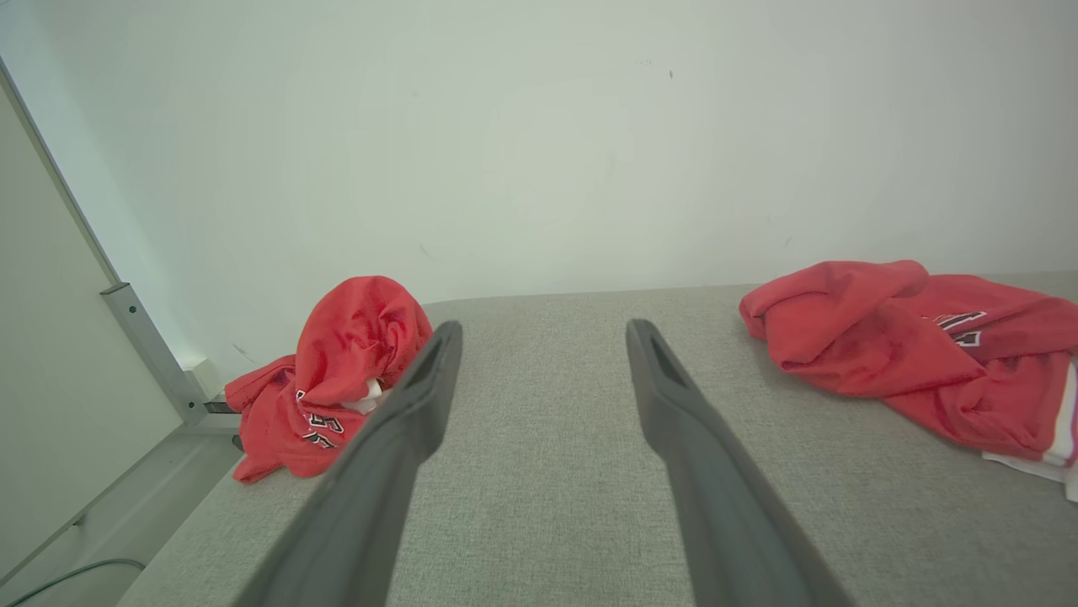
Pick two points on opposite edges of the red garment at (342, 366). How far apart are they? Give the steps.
Actual size ≈ 18.5 cm
Edges: (246, 455), (414, 301)
Size in the image = sqrt((414 - 246)^2 + (455 - 301)^2) = 228 px
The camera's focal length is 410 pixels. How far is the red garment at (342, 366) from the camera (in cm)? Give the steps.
Depth = focal length * actual size / size in the image = 410 * 18.5 / 228 = 33.3 cm
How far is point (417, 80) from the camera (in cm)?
59.5
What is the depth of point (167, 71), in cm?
62.7
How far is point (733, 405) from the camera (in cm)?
30.4
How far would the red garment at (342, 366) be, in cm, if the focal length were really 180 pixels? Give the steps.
Depth = focal length * actual size / size in the image = 180 * 18.5 / 228 = 14.6 cm
